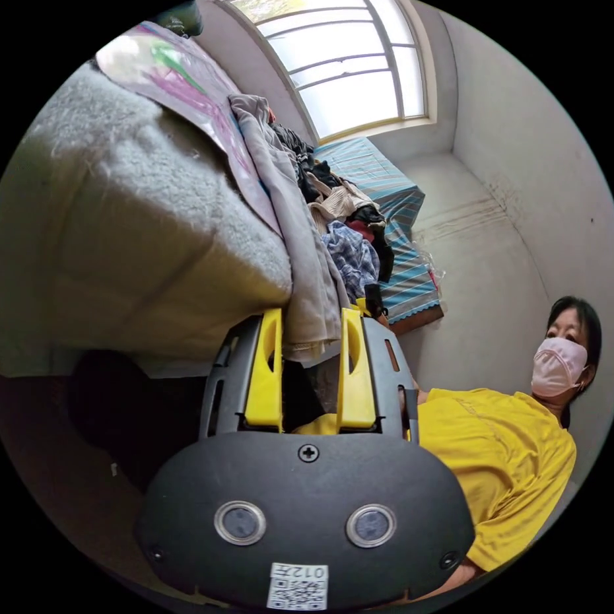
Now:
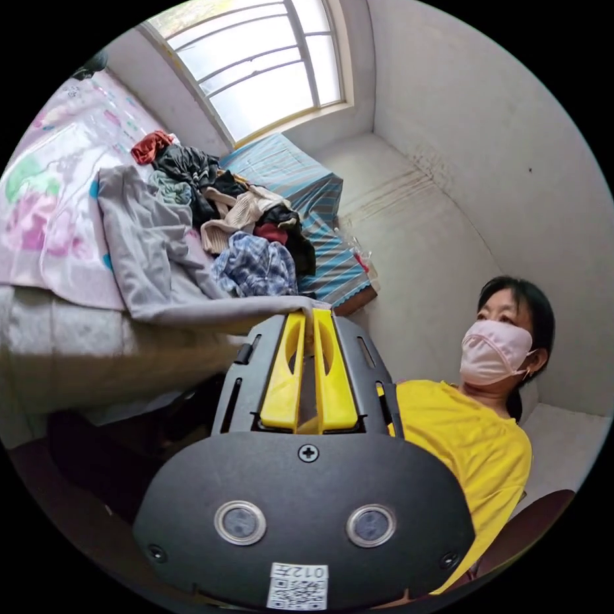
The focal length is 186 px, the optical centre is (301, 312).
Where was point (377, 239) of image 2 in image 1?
[447, 260]
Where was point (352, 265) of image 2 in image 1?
[424, 281]
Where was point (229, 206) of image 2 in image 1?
[324, 195]
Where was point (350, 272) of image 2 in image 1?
[422, 288]
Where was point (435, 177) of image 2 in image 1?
[508, 209]
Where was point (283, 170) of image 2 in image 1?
[369, 174]
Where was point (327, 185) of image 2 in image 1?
[410, 197]
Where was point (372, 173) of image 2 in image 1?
[449, 194]
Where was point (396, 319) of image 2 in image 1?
[451, 345]
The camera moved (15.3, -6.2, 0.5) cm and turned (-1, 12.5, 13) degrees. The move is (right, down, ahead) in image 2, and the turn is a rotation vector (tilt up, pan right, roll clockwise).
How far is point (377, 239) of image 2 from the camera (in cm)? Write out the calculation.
In image 1: (447, 260)
Lens distortion: too large to triangulate
Depth by eye ≈ 152.3 cm
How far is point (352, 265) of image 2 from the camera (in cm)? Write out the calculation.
In image 1: (424, 281)
Lens distortion: too large to triangulate
Depth by eye ≈ 110.1 cm
